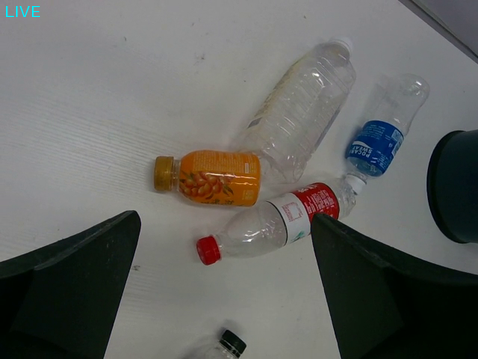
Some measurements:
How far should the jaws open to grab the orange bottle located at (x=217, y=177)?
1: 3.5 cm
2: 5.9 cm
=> 2
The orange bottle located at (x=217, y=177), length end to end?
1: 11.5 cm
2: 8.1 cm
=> 1
